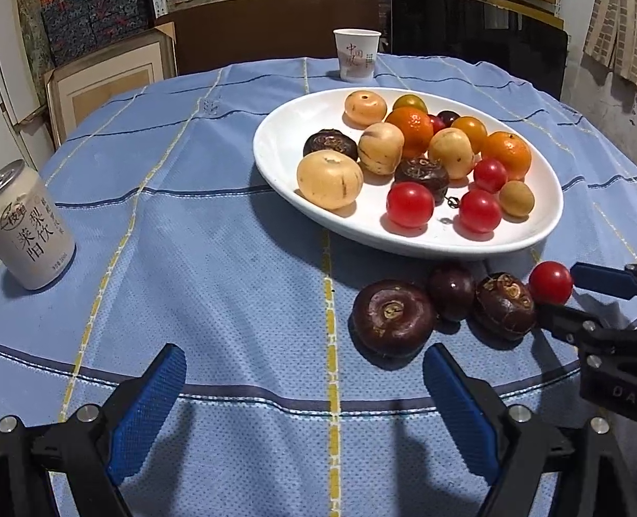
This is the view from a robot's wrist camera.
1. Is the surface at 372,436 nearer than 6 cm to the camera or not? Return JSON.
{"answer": false}
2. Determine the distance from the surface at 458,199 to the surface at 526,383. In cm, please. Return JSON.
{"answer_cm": 14.2}
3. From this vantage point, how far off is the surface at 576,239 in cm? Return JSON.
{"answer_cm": 20.9}
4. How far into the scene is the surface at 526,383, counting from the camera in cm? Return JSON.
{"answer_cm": 13.8}
